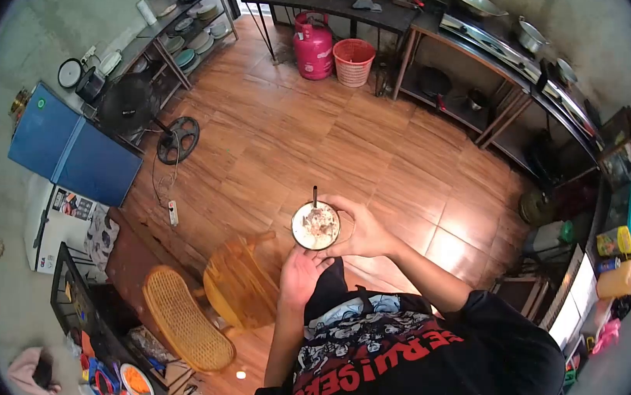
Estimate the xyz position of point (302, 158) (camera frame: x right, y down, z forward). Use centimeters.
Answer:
(-9.4, -28.4, 170.8)

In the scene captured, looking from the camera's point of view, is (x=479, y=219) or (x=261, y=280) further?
(x=479, y=219)

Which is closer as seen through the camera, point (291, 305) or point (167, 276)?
point (291, 305)

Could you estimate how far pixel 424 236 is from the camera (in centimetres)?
148.6

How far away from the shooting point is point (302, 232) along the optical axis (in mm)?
376

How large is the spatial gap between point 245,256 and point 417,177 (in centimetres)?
123.7

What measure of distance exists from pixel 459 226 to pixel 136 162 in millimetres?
2696

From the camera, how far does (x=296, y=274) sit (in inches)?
18.21

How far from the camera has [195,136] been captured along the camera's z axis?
71.00 inches

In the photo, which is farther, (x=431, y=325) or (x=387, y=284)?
(x=387, y=284)

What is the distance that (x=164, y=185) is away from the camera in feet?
5.697

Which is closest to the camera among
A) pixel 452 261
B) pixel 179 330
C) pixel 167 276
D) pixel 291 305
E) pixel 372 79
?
pixel 291 305

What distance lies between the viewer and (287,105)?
6.063 feet

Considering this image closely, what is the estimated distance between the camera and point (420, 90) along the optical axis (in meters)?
1.604

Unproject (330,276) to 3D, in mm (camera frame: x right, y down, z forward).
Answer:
(53, 275, 800)

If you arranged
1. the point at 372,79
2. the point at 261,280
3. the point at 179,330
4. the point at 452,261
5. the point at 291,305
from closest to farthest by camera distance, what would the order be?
the point at 291,305 → the point at 179,330 → the point at 261,280 → the point at 452,261 → the point at 372,79

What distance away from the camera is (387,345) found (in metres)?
0.259

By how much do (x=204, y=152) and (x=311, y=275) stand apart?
1673mm

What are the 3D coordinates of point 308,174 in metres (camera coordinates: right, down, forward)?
(-0.048, -0.158, 1.651)

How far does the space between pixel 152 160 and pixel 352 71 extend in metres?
1.872

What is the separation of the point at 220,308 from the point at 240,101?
1643 mm

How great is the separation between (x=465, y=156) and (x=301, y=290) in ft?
5.605

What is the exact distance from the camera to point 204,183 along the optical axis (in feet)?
5.561
